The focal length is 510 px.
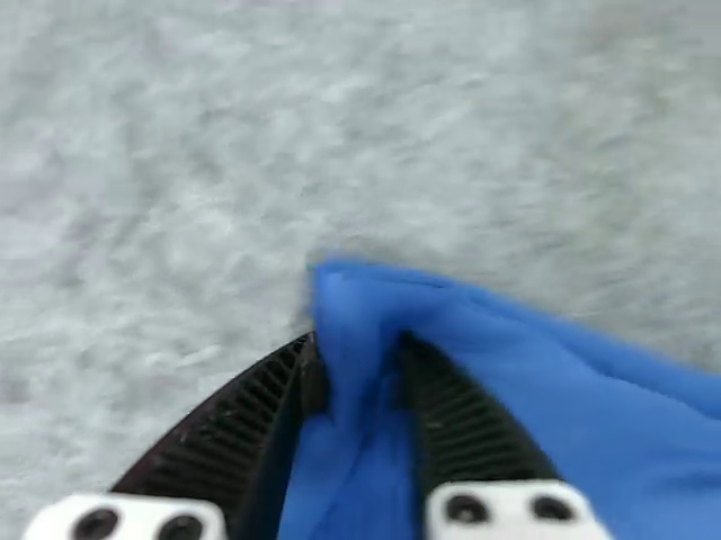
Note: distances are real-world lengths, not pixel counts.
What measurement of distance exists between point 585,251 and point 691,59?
1.91 inches

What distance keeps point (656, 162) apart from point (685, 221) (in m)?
0.018

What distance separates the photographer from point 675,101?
0.118 m

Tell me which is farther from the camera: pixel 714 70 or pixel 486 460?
pixel 714 70

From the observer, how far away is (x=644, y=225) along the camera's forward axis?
12.7cm

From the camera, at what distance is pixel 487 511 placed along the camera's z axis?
3.01 inches

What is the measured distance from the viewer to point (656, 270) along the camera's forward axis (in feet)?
0.432

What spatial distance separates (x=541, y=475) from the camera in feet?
0.274

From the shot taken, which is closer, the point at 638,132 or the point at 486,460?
the point at 486,460

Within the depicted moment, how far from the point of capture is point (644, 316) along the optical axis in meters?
0.135

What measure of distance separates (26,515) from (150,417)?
4.7 cm

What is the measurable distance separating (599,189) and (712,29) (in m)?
0.041

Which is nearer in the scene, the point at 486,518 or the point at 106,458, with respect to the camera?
the point at 486,518

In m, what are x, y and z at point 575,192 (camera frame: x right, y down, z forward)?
(0.055, -0.017, 0.123)

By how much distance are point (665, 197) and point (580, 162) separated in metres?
0.024

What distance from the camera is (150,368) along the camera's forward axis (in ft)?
0.423

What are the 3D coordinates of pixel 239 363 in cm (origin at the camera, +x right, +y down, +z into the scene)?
(-2.7, 2.6, 13.0)

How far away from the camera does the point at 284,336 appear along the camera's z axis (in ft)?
0.421

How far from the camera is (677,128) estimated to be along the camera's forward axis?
0.120 m

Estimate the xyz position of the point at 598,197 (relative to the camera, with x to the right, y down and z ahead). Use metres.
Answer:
(0.061, -0.016, 0.124)
